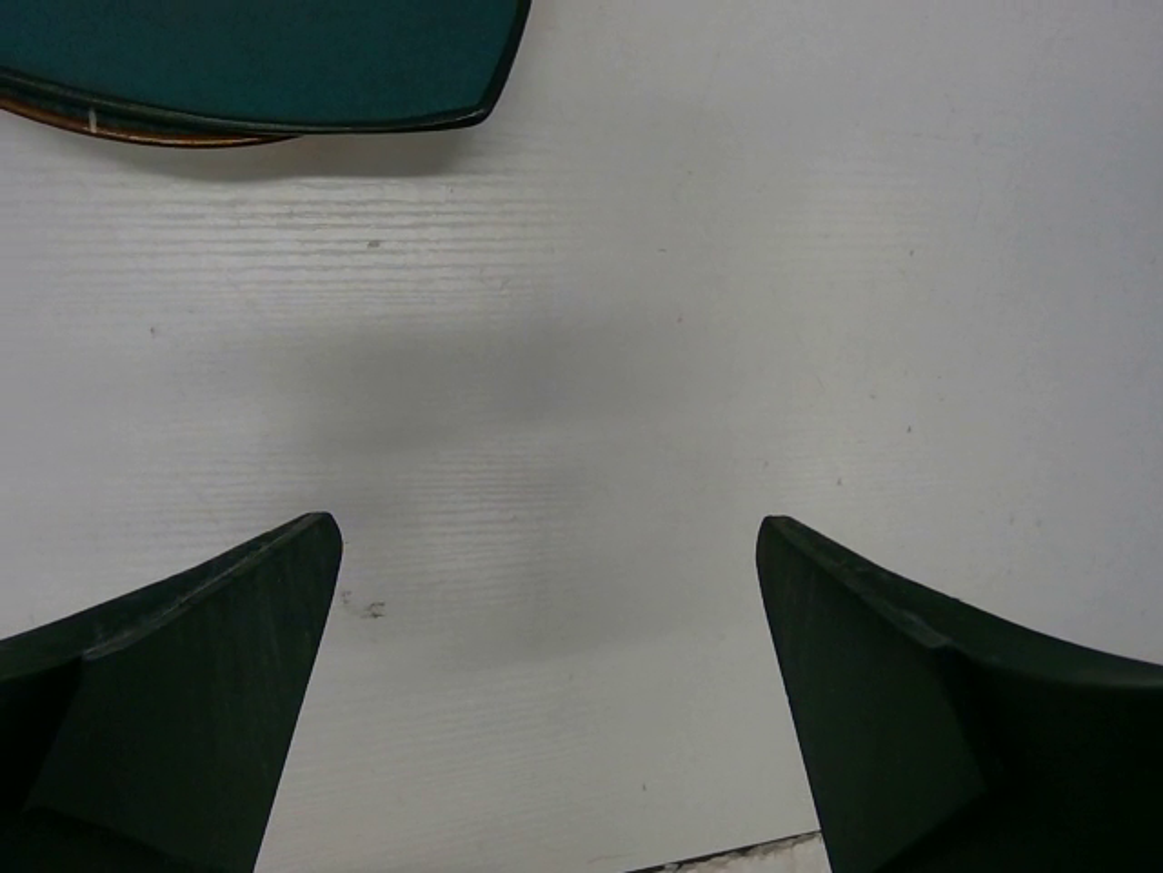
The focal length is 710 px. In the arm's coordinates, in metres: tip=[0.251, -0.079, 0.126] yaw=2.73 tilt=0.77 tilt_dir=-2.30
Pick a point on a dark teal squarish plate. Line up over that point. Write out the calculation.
Dark teal squarish plate: pixel (268, 68)
Going straight down, the gripper lands at: (469, 446)
Offset right in the image ~ -0.057 m
Offset up in the image ~ 0.107 m
Image right, in the arm's axes = (cos(yaw), sin(yaw)) = (cos(2.73), sin(2.73)) = (-0.916, 0.400)
Image up, in the arm's axes = (-sin(yaw), cos(yaw)) = (-0.400, -0.916)
Move = offset right * image right + offset up * image up = -0.057 * (-0.916, 0.400) + 0.107 * (-0.400, -0.916) = (0.009, -0.121) m
New position = tip + move = (0.251, -0.079) + (0.009, -0.121) = (0.260, -0.200) m
Distance to move = sqrt(0.009**2 + (-0.121)**2) = 0.121 m
Lined up already (within 0.02 m)? 0.121 >= 0.02, so no
